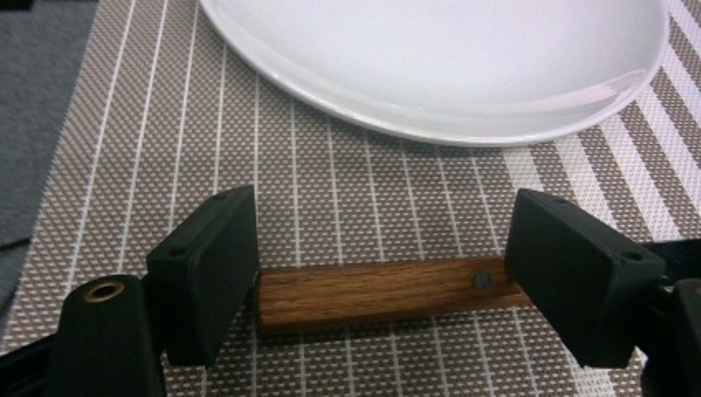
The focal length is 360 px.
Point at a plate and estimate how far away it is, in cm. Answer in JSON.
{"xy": [447, 68], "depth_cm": 14.6}
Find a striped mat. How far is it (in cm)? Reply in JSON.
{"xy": [348, 189], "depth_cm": 12.1}
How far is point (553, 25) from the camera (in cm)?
16.2
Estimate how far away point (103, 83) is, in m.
0.129
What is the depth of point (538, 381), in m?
0.101
